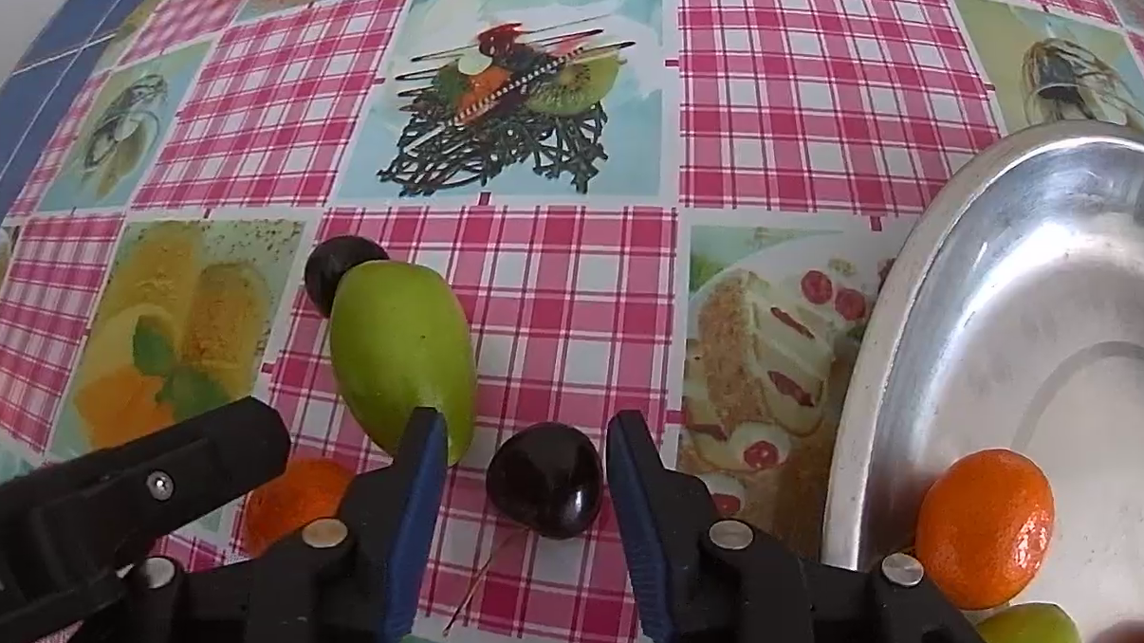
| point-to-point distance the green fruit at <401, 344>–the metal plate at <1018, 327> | 171 mm |
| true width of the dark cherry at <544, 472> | 27 mm |
